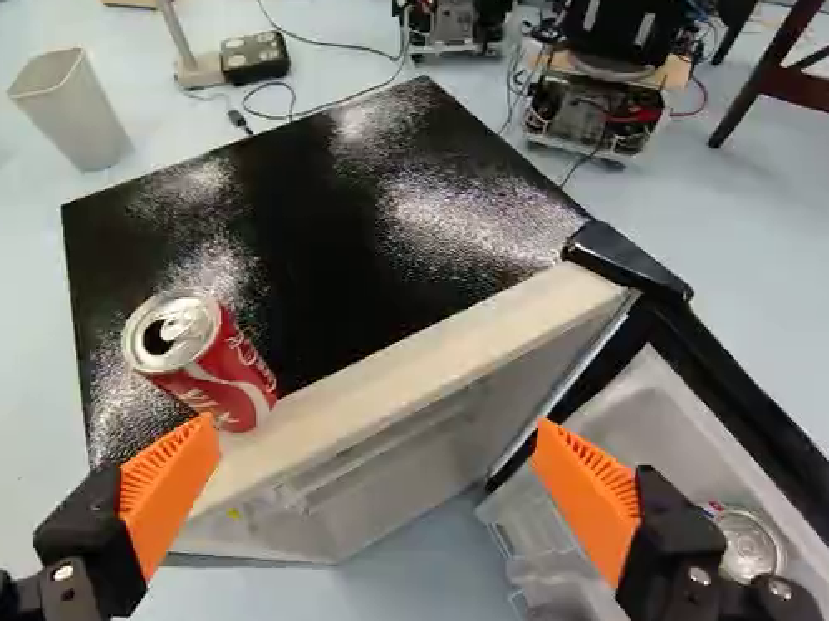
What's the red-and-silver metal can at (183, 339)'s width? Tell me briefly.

About 58 millimeters, judging by the image.

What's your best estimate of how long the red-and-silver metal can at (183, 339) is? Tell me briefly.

About 108 millimeters, I think.

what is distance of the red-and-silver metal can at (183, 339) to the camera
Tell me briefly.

It's 219 millimeters away.

